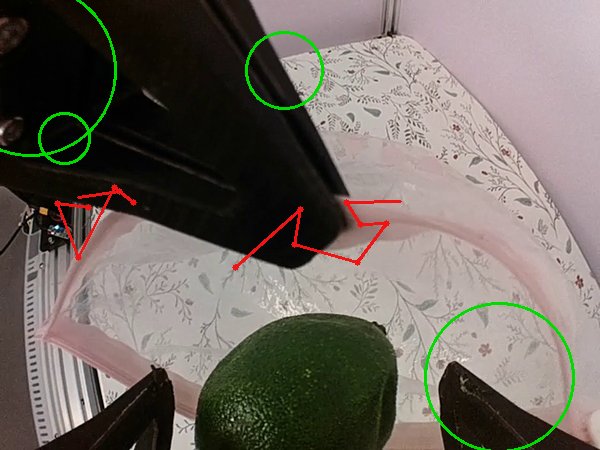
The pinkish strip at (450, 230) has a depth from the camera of 39 centimeters.
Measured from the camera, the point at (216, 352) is 34 centimeters away.
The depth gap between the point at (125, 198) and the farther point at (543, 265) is 30 centimeters.
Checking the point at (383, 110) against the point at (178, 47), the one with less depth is the point at (178, 47).
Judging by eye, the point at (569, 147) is 34 centimeters from the camera.
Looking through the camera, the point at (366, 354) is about 9 centimeters away.
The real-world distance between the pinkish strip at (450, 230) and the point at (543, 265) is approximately 15 centimeters.
